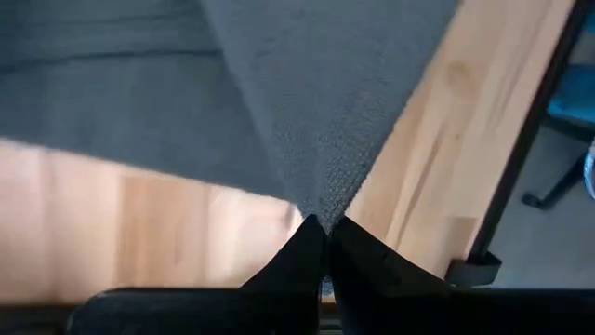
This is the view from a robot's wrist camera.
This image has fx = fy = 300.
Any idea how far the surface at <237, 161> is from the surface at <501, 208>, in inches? 9.8 inches
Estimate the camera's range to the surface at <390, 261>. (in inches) 2.6 inches
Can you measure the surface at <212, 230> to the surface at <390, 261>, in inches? 7.5 inches
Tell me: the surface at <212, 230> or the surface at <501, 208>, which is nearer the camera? The surface at <212, 230>
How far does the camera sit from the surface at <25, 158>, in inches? 7.5 inches
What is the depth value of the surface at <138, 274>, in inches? 9.2 inches
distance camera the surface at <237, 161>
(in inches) 8.5 inches
